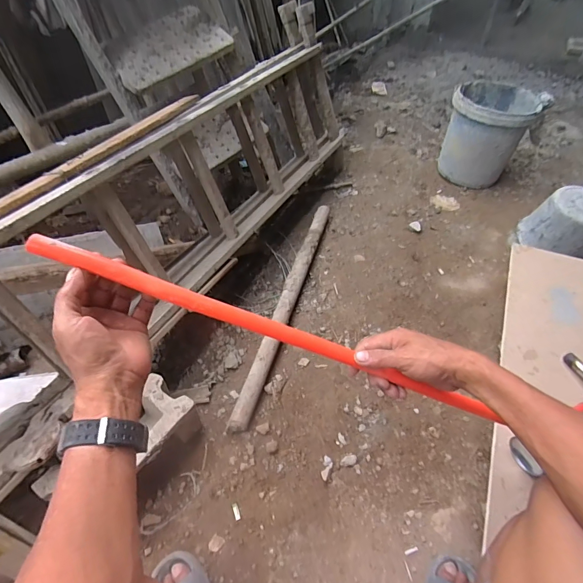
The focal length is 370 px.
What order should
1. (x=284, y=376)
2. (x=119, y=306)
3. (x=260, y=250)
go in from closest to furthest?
(x=119, y=306), (x=284, y=376), (x=260, y=250)

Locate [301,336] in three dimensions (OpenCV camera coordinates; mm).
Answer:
(13, 55, 457)

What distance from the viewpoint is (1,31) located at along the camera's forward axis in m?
1.103

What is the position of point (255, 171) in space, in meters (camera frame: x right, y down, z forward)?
(-0.121, -0.407, 1.278)

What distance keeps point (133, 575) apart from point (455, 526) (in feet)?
2.307

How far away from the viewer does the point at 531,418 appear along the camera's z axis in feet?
1.221

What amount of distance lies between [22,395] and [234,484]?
539mm

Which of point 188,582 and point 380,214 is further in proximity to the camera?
point 380,214

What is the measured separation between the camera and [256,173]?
1.284 metres

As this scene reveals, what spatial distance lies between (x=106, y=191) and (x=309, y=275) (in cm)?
65.2

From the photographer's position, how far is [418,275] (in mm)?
1226

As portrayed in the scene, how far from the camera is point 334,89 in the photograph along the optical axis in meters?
2.151

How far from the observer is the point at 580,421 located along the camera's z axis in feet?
1.164

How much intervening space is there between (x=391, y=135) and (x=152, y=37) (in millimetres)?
1083

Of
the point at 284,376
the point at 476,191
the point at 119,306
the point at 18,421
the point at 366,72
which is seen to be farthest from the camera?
the point at 366,72

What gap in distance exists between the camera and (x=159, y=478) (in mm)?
845

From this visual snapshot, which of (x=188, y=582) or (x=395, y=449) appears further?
(x=395, y=449)

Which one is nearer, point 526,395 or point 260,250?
point 526,395

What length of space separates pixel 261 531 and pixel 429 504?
1.188ft

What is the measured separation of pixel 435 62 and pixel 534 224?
4.867 ft

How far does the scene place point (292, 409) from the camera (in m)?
0.952

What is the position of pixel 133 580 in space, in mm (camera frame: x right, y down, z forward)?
(-123, 227, 290)

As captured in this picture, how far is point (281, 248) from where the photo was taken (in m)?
1.313
